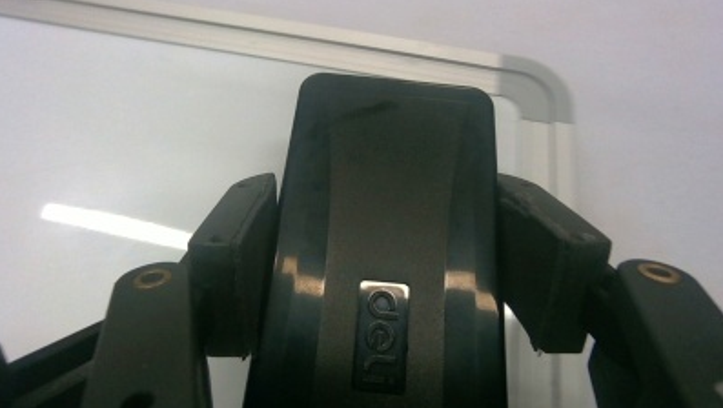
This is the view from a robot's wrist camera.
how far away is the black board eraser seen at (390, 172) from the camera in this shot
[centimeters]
~8.6 cm
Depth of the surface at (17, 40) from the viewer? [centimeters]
~14.0 cm
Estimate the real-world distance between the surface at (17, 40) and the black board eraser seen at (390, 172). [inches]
~5.9 in
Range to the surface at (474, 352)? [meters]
~0.072 m
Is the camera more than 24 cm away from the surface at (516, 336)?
no
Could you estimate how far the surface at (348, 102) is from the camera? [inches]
~3.7 in
